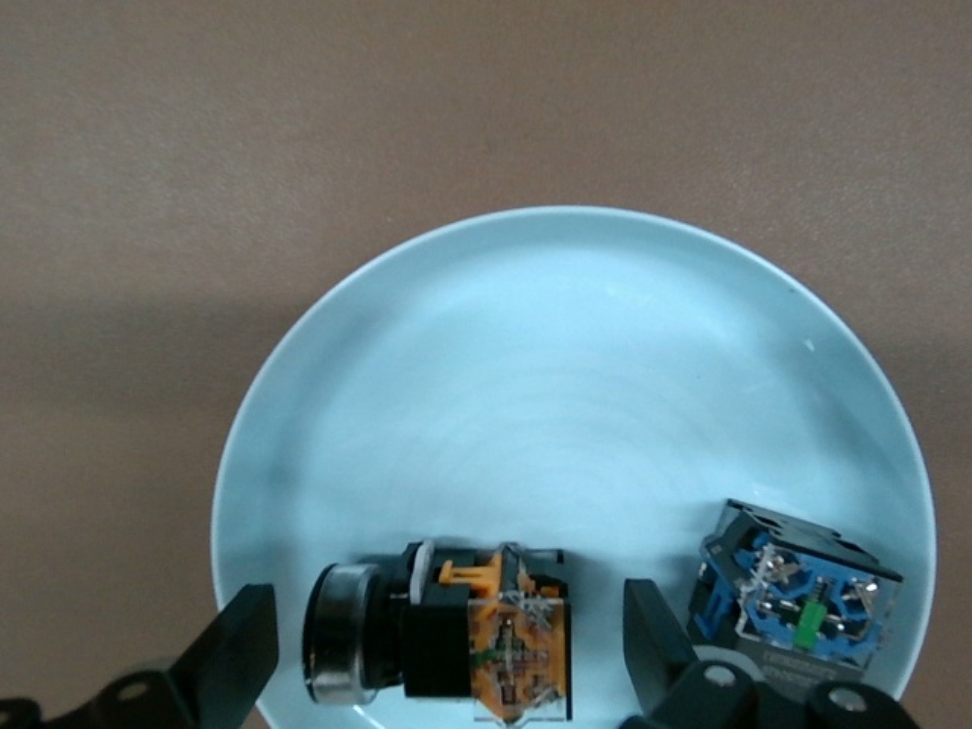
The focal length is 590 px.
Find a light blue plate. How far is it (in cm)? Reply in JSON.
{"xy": [565, 378], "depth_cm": 16.0}
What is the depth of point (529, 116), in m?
0.152
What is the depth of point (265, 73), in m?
0.156
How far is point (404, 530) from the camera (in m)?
0.169
